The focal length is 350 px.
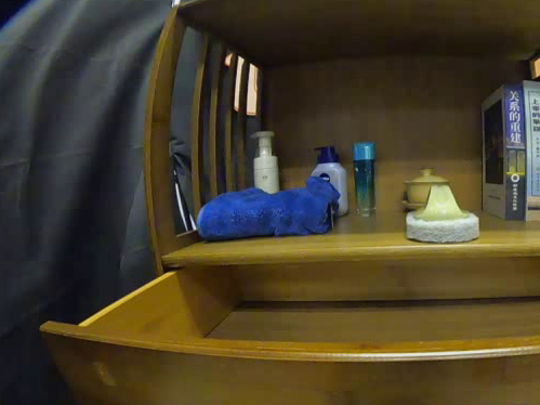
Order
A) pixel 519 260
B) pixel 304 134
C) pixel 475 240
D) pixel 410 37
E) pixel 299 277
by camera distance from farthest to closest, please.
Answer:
pixel 304 134 > pixel 410 37 > pixel 299 277 > pixel 519 260 > pixel 475 240

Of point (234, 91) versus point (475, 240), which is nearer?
point (475, 240)

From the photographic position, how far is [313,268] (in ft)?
1.642

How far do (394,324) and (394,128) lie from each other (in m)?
0.450

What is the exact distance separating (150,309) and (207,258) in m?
0.093

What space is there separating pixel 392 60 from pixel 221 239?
0.528 metres

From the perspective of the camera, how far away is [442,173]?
634mm

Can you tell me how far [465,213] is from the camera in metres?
0.320

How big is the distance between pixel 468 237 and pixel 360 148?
1.106 feet

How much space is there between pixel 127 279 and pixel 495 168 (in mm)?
1115

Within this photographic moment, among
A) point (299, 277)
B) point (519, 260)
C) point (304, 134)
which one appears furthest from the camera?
point (304, 134)

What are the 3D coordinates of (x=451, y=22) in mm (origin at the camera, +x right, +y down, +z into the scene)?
(246, -369, 471)

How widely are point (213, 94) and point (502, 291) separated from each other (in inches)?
22.22

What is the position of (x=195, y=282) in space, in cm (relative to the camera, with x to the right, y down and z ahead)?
(-10.3, 11.1, 45.6)

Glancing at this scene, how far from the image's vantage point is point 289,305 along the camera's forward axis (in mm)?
506

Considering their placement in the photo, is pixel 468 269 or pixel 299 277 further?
pixel 299 277

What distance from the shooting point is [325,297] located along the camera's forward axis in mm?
501

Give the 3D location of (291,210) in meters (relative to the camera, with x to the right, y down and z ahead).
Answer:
(0.027, 0.012, 0.440)

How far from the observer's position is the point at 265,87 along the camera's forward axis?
752 millimetres

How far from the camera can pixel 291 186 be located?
2.433 feet

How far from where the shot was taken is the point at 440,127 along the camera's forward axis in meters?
0.633

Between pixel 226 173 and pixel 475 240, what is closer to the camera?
pixel 475 240

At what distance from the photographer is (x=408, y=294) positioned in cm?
45.4
